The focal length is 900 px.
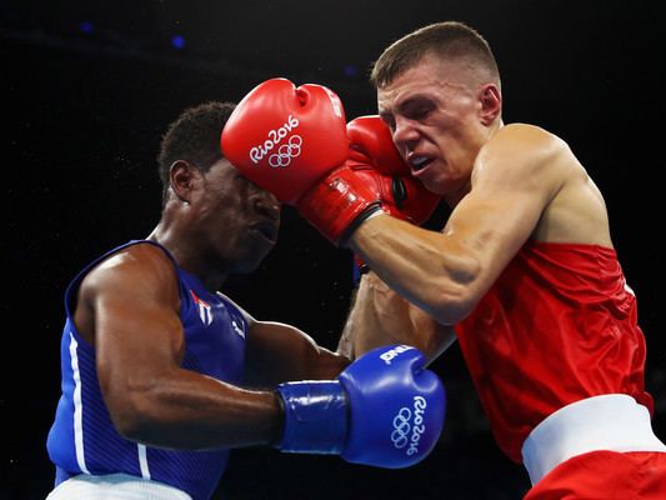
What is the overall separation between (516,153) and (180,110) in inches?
236

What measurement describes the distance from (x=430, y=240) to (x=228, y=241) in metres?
0.78

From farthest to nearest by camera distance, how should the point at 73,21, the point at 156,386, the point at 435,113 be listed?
the point at 73,21 > the point at 435,113 > the point at 156,386

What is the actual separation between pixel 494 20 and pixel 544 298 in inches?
232

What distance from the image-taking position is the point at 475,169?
2.31 m

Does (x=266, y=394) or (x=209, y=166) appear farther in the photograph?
(x=209, y=166)

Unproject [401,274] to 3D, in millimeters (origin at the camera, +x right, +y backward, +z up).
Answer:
(160, -2105, -57)

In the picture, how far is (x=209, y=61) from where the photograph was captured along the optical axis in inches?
306

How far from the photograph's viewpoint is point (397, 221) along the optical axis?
2.21 metres

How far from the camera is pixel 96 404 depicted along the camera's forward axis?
2.31 meters

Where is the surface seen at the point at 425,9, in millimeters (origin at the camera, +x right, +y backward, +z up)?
(769, -7505, 2000)

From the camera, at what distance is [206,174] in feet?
8.98

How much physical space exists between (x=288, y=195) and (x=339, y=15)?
5.43 meters

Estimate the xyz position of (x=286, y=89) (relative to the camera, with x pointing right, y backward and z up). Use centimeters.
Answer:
(-12, -242, 43)

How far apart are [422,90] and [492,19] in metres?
5.48

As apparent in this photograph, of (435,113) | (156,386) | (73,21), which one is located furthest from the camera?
(73,21)

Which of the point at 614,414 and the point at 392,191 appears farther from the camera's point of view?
the point at 392,191

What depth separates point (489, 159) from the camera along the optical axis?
7.51 ft

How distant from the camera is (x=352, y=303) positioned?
3.08 m

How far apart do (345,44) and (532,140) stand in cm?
578

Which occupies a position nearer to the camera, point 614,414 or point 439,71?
point 614,414

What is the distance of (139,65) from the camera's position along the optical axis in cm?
763

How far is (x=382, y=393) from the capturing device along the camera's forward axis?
7.06 feet
